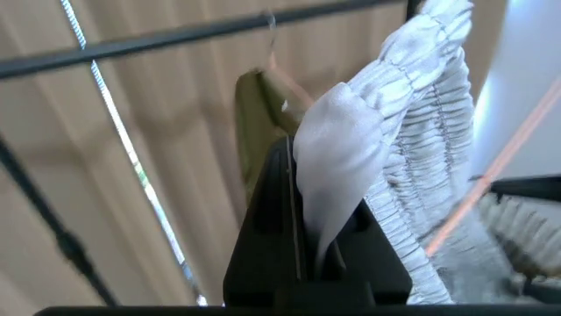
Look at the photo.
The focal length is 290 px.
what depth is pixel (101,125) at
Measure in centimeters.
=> That's 59.2 centimetres.
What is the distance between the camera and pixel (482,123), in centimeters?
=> Around 126.1 centimetres.
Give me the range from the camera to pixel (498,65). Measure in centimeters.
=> Roughly 113.0 centimetres from the viewpoint.
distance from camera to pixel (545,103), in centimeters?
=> It's roughly 109.6 centimetres from the lens.
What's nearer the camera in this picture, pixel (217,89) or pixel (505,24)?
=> Pixel (217,89) is closest.
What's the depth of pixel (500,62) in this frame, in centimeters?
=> Looks like 112.0 centimetres.
